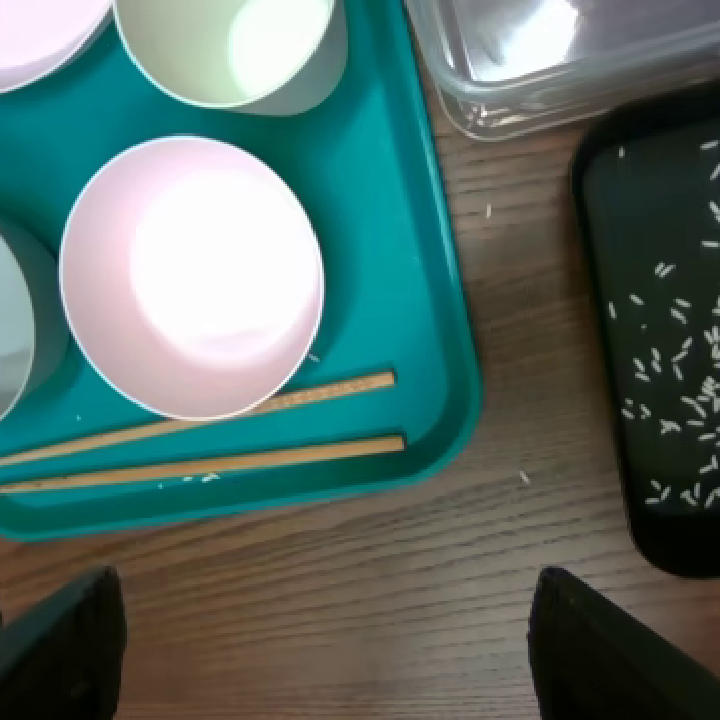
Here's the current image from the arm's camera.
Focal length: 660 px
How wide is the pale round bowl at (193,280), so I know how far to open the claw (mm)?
117 mm
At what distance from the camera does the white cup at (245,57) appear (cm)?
29.7 cm
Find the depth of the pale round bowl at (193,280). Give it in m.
0.318 m
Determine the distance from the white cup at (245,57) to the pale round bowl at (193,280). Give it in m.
0.105 m
